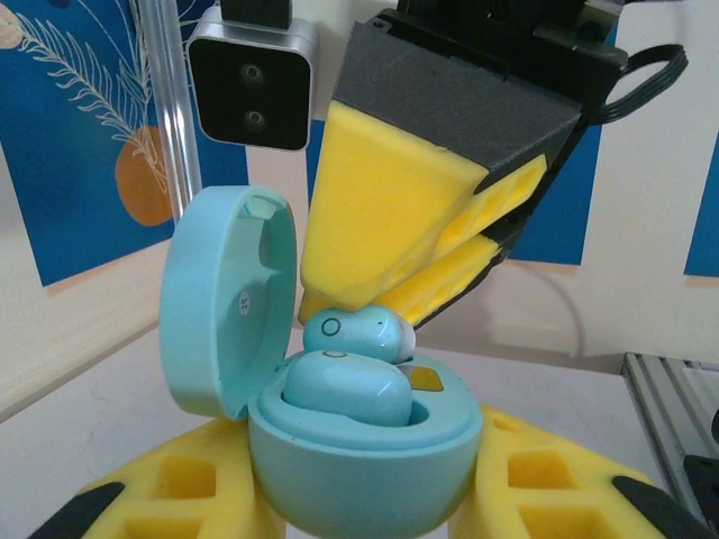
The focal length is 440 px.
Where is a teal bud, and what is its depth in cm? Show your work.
Position in the image: (357, 332)
Opposite edges: (308, 323), (415, 338)
Size in pixels = √((415 - 308)² + (338 - 323)²) = 108 px
Actual size ≈ 2.3 cm
Distance from the camera = focal length × actual size / size in pixels = 440 × 2.3 / 108 = 9.4 cm
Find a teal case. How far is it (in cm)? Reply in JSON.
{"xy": [360, 460], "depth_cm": 5.9}
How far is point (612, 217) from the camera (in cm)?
58.0
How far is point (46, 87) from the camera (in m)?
0.55
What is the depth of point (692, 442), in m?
0.46
